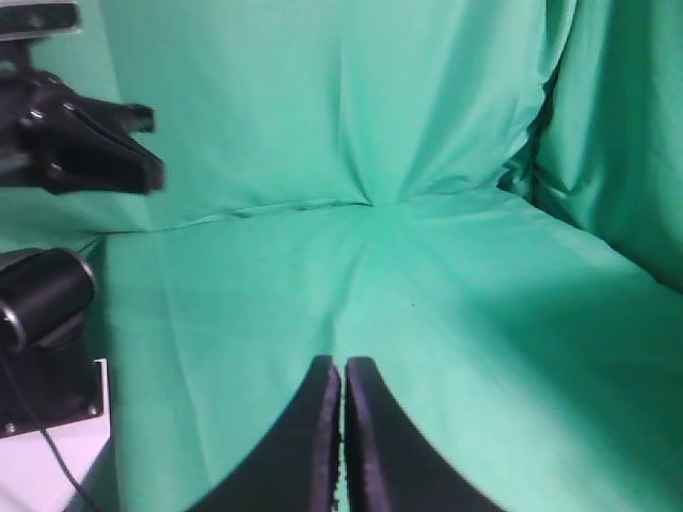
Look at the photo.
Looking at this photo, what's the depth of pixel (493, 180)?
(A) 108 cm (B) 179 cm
A
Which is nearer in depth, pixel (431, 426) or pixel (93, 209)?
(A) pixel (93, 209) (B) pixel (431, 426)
B
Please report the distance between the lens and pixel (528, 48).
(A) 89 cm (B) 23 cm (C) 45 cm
A
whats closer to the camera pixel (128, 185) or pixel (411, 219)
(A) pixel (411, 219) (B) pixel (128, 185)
B
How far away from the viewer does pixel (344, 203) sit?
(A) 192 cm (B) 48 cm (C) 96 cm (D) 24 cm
C
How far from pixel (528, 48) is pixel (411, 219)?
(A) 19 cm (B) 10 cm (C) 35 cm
C
